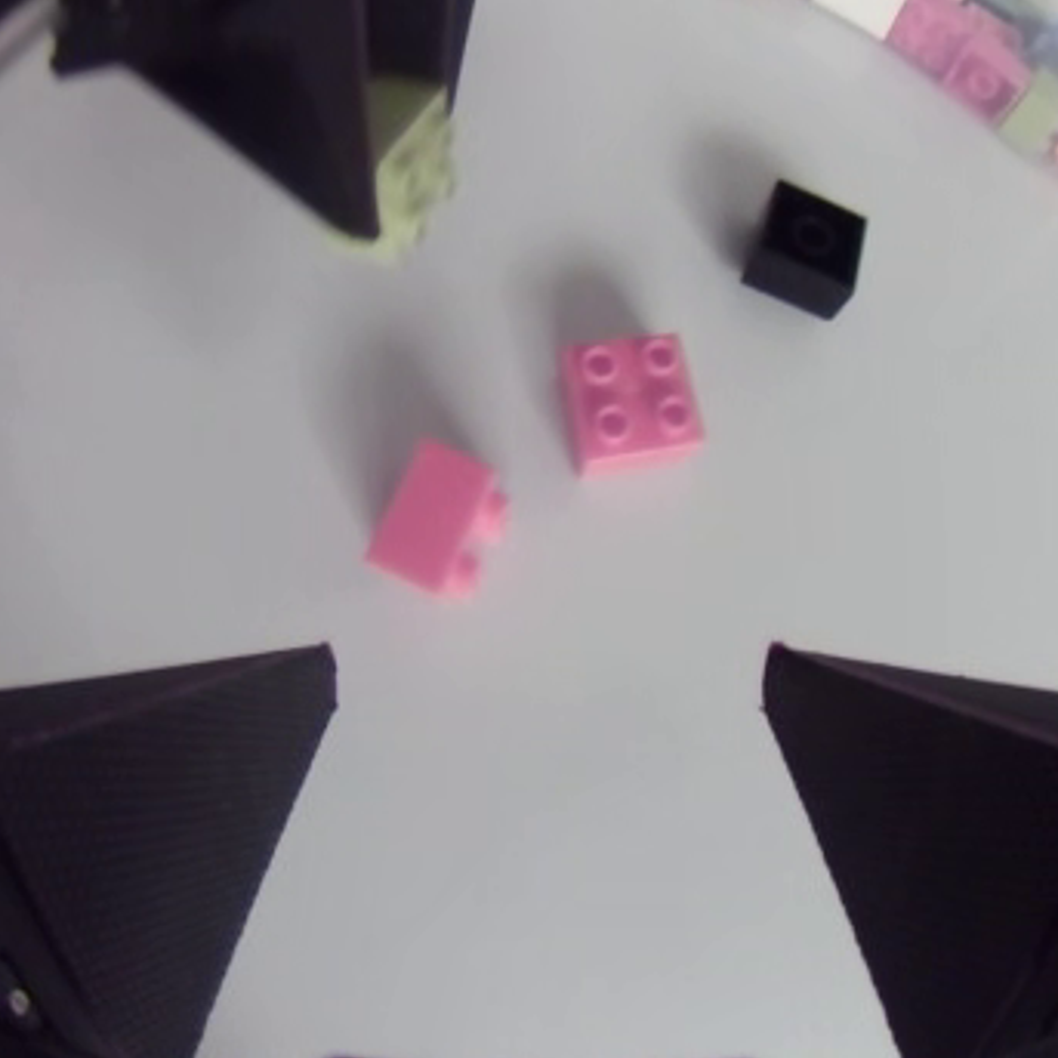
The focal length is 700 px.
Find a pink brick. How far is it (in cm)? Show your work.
Position in the image: (624, 377)
Edge pixels: (569, 412), (694, 391)
Size in pixels = √((694 - 569)² + (412 - 391)²) = 127 px
True size ≈ 3.3 cm
Distance from the camera = focal length · true size / size in pixels = 700 · 3.3 / 127 = 18.2 cm
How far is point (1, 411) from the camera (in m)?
0.18
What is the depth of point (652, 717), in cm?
17.5
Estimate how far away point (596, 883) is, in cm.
16.3
